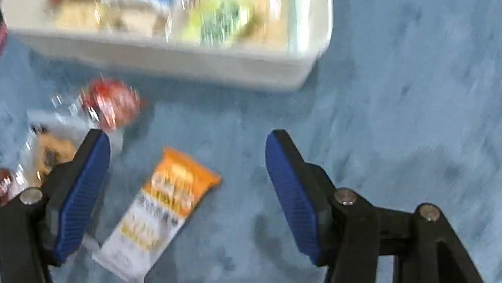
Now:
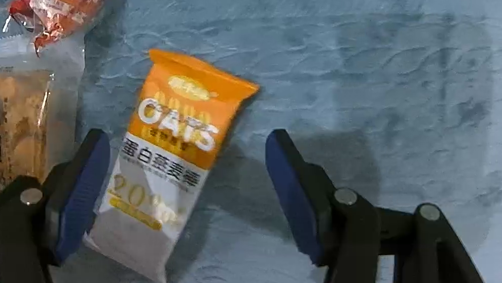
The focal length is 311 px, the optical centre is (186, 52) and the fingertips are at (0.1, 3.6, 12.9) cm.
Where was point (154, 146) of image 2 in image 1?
[156, 201]
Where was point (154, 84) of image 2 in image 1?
[163, 166]
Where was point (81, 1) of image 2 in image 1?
[129, 111]
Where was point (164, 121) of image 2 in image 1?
[165, 187]
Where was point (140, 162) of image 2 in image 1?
[146, 209]
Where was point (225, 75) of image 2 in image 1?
[204, 168]
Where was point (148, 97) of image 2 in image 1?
[158, 172]
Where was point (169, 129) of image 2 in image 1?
[167, 193]
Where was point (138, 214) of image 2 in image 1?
[137, 239]
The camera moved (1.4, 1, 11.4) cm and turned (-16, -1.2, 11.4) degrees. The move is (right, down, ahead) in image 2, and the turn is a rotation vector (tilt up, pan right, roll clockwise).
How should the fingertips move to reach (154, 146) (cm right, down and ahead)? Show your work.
In image 1: (156, 201)
Lens distortion: too large to triangulate
Depth ≈ 13.6 cm
Right of the camera = (x - centre x) · depth / focal length = (154 - 186) · 13.6 / 311 = -1.4 cm
Down from the camera = (y - centre y) · depth / focal length = (146 - 52) · 13.6 / 311 = 4.1 cm
From the fingertips = (right, down, depth) - fingertips = (-1.4, 4.1, 13.6) - (0.1, 3.6, 12.9) = (-1.5, 0.5, 0.7) cm
Is that point where the fingertips would close? maybe
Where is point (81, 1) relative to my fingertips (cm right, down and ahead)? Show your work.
In image 1: (129, 111)
Lens distortion: too large to triangulate
Depth ≈ 15.1 cm
Right of the camera ≈ -5.3 cm
Down from the camera ≈ -2.6 cm
From the fingertips = (right, down, depth) - fingertips = (-5.3, -2.6, 15.1) - (0.1, 3.6, 12.9) = (-5.4, -6.2, 2.2) cm
Is that point where the fingertips would close? no
